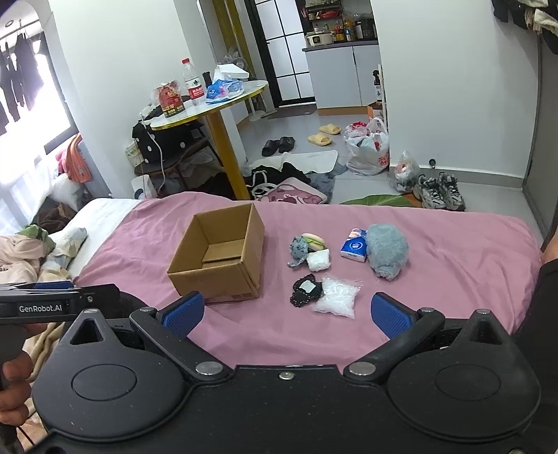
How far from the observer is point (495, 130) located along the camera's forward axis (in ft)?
3.191

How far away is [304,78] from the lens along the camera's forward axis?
2.694 meters

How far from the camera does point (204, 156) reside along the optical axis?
1.702 meters

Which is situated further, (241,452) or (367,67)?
(367,67)

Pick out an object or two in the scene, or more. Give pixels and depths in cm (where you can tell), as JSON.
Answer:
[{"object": "white wad", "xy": [318, 260], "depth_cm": 47.7}, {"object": "blue tissue pack", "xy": [355, 245], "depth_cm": 48.8}, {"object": "empty cardboard box", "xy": [220, 255], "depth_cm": 57.8}, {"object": "pink bedsheet", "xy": [453, 251], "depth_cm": 41.7}, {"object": "fluffy grey-blue plush", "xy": [386, 253], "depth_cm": 41.1}, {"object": "clear plastic bag", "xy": [337, 297]}]

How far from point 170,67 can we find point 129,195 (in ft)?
2.926

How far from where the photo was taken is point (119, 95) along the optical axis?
4.043 feet

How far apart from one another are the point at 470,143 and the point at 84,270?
72.38 inches

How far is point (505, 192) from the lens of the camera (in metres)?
1.083

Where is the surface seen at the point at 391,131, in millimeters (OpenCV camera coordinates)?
(577, -546, 1276)

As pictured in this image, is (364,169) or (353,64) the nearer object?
(364,169)

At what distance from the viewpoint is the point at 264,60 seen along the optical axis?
265.7cm

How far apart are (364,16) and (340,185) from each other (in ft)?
6.312

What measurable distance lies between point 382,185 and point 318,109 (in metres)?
1.494

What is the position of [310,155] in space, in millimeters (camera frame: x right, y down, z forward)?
(169, -542, 1812)

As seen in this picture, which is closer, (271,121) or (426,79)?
(426,79)

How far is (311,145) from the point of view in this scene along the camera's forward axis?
197.0cm

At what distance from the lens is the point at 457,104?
39.58 inches
